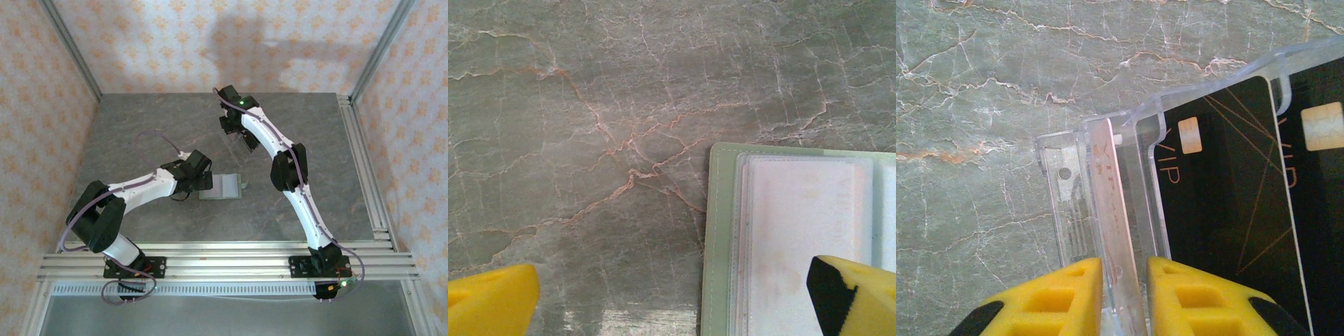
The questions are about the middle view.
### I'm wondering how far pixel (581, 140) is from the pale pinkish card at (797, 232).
11.7 cm

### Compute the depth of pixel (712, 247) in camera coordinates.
13.8 cm

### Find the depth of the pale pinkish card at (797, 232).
13.7 cm

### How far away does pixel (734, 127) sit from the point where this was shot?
14.0 cm

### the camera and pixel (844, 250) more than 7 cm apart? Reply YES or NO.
YES

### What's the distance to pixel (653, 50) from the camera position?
13.9 cm

